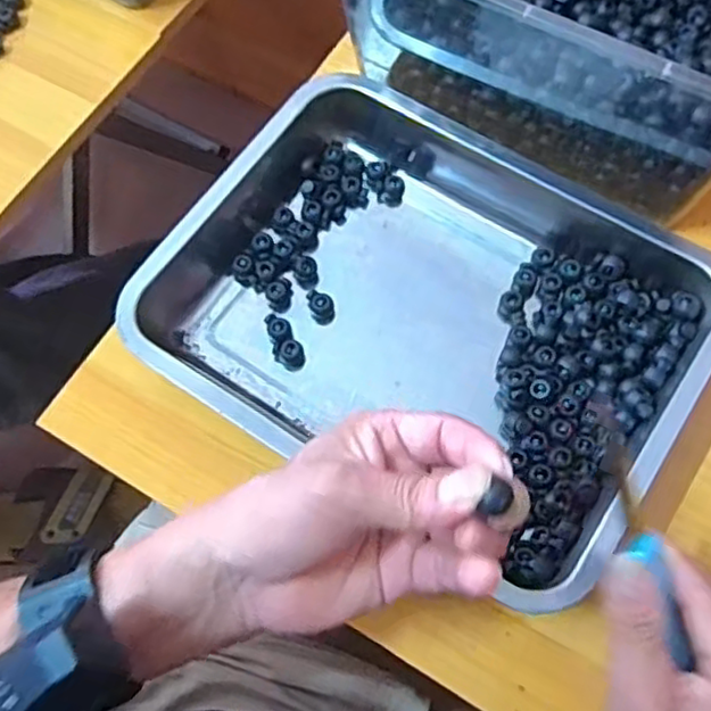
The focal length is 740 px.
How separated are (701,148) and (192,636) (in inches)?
14.60

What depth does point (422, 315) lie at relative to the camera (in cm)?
48.4

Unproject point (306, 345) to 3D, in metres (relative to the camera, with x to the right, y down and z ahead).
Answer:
(-0.032, -0.006, 0.482)

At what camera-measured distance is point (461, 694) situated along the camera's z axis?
40.3cm

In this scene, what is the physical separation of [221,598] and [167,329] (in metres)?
0.209

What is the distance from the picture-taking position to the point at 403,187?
51.1 centimetres

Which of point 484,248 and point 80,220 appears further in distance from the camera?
point 80,220

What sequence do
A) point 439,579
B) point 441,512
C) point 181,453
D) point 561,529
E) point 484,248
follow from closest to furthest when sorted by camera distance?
point 441,512, point 439,579, point 561,529, point 181,453, point 484,248

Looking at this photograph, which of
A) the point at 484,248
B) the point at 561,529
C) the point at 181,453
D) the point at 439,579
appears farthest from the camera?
the point at 484,248

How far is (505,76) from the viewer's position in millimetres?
465

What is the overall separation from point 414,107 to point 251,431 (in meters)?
0.257

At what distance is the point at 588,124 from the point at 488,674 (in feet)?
1.065

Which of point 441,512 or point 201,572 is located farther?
point 201,572

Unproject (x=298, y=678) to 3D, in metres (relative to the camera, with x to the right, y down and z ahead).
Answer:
(-0.037, 0.210, 0.478)

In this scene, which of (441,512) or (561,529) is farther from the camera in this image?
(561,529)

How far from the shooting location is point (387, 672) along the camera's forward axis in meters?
0.474

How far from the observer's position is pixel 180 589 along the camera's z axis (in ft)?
1.014

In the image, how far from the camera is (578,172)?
498 mm

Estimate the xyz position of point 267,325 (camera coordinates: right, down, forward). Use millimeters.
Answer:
(-56, -19, 474)

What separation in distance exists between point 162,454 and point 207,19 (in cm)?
84.3

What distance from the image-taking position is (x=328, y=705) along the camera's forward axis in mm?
485

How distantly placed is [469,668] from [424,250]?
0.261 m

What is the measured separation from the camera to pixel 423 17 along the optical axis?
1.591 ft
